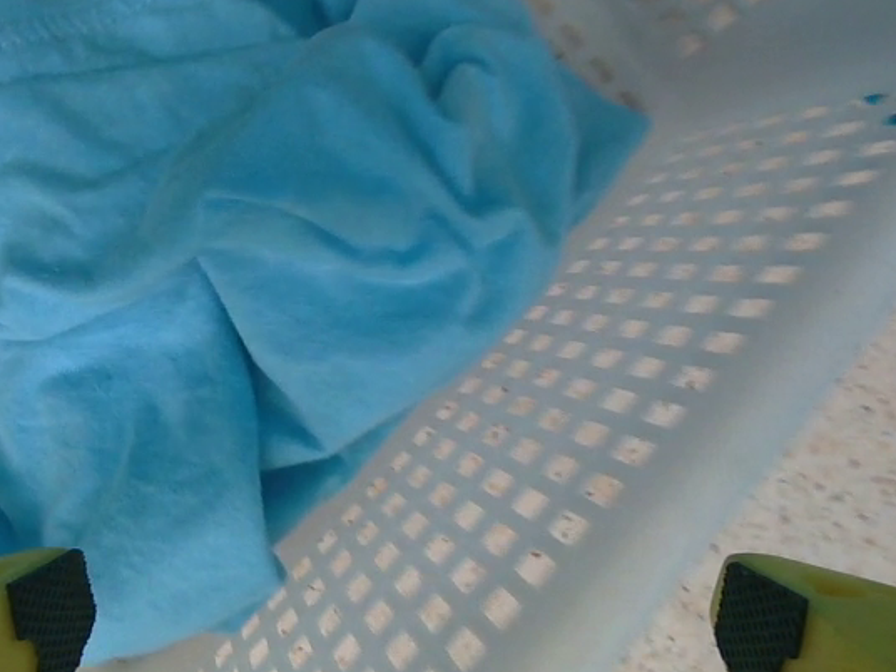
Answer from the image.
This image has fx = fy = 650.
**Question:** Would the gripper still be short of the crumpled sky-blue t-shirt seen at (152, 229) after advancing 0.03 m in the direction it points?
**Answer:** yep

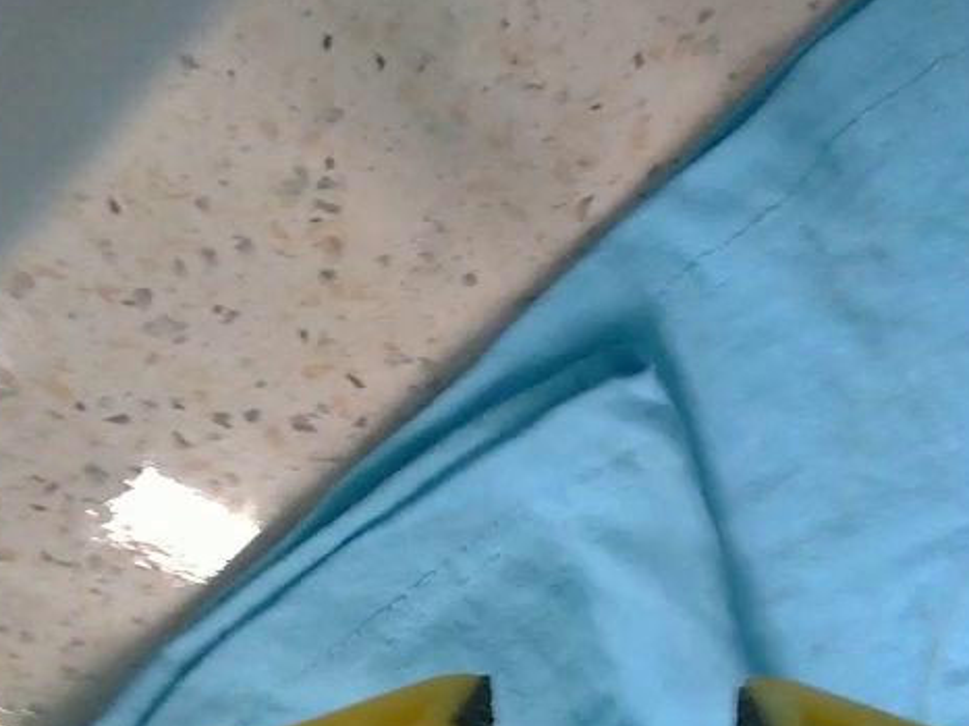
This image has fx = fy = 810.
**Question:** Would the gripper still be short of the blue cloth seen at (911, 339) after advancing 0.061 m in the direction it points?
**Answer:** yep

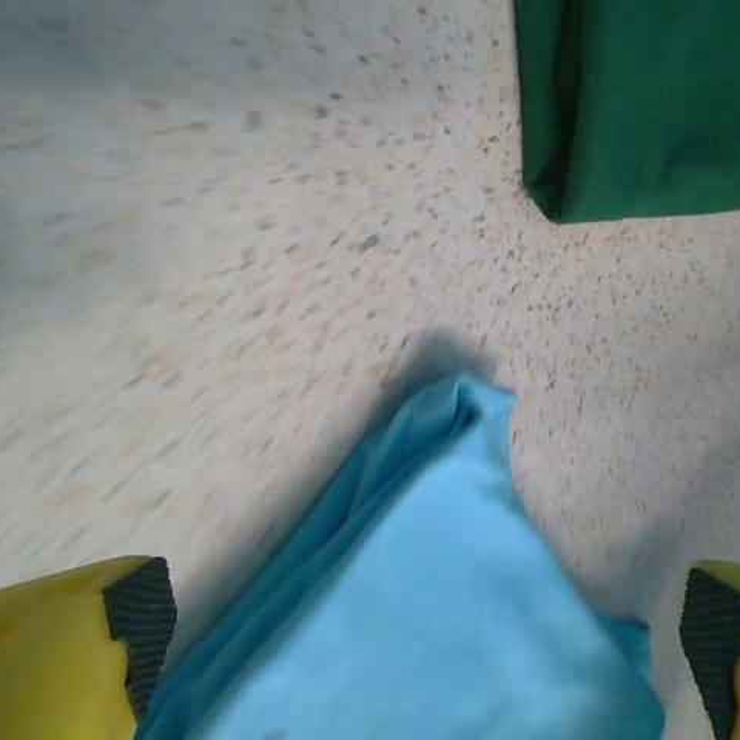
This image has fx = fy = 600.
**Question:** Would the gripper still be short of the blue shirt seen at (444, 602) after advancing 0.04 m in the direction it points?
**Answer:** yep

